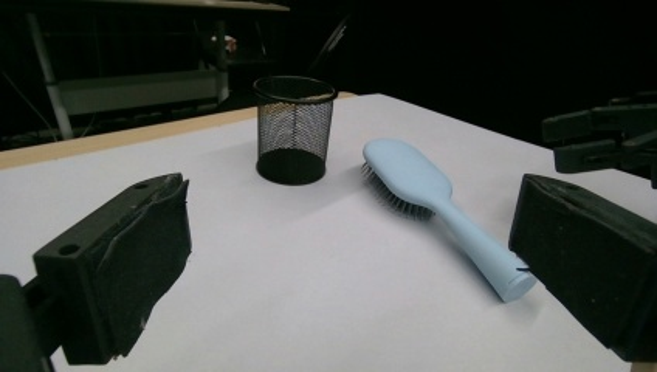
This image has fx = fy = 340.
(1) dist the spot at (x=163, y=272) to the hairbrush at pixel (x=419, y=182)? Answer in millimetres.
Solution: 289 millimeters
(2) Depth to the hairbrush at pixel (x=419, y=182), please. Answer in millimetres.
Solution: 336 millimeters
(3) Which one is more distant from the lens: the spot at (x=234, y=137) or the spot at (x=278, y=158)?
Solution: The spot at (x=234, y=137)
(4) Can you tell how far the spot at (x=134, y=223) is from the camera? Answer in millimetres.
Solution: 68 millimeters
(5) what depth is the spot at (x=205, y=346) at
Answer in millimetres.
Solution: 205 millimeters
(6) Tell me the distance from the viewpoint to the spot at (x=247, y=237). Answer in millimetres.
Solution: 294 millimeters
(7) camera distance: the spot at (x=163, y=272) less than the spot at (x=55, y=78)?
Solution: Yes
